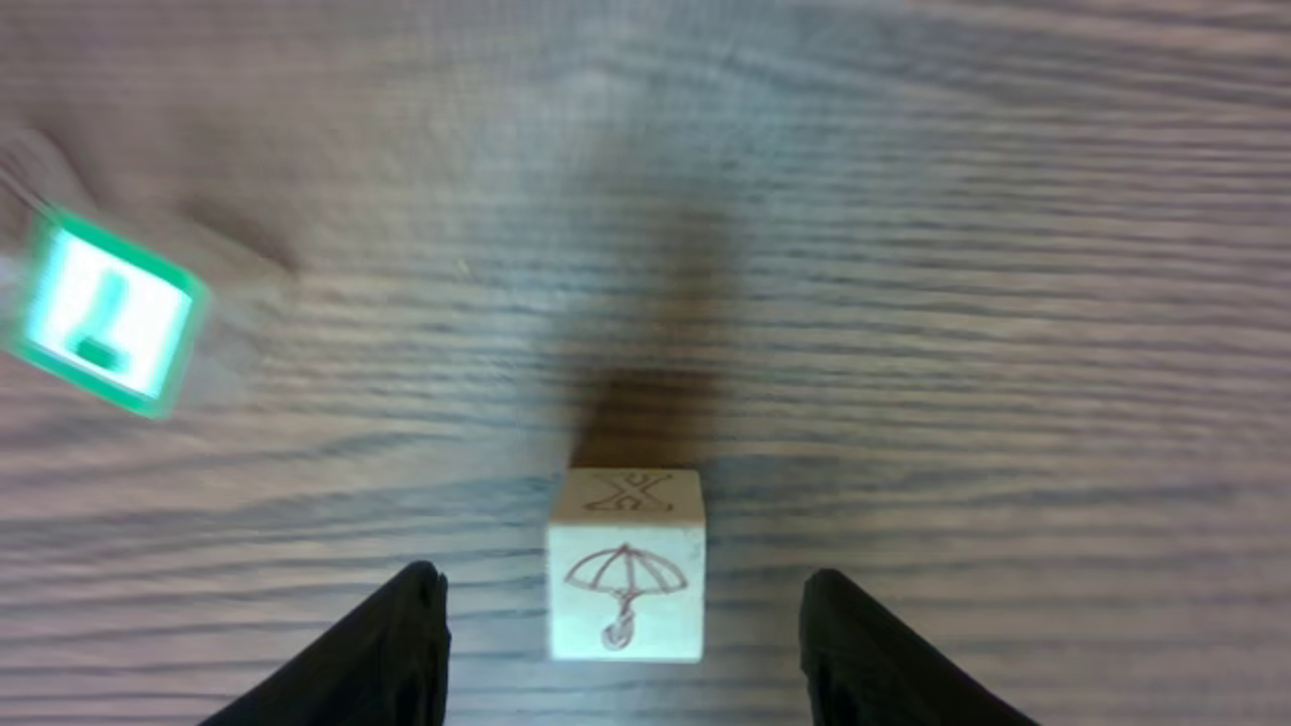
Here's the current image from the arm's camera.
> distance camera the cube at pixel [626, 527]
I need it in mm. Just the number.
122
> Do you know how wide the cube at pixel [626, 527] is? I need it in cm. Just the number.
2.9
